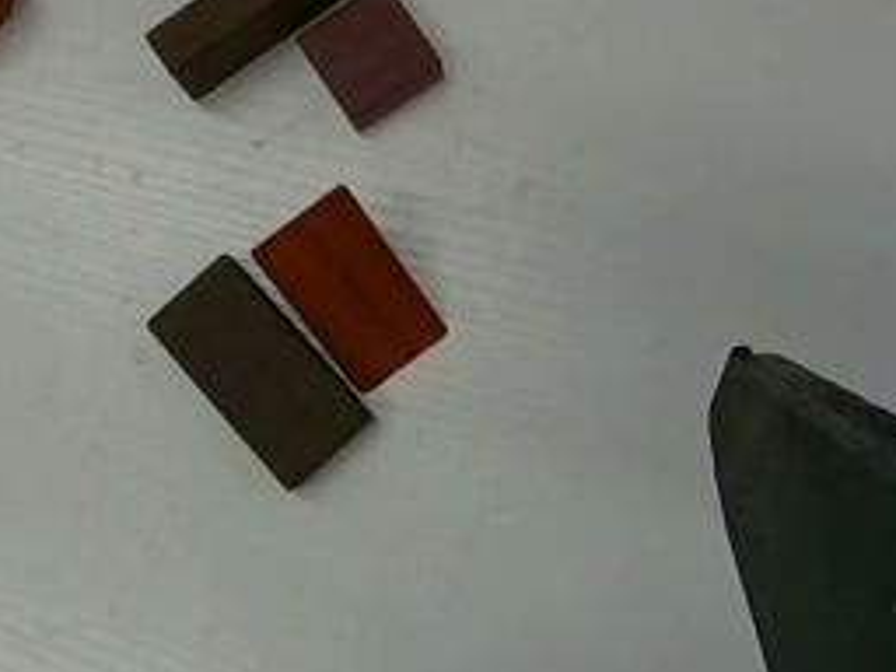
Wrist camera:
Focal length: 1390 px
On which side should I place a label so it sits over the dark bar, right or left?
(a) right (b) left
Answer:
(b)
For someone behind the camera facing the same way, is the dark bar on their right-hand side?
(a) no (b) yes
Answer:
(a)
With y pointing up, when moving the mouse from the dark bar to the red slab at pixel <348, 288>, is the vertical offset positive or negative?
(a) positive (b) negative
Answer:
(b)
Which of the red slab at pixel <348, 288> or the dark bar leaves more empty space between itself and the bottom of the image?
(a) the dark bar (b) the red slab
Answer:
(a)
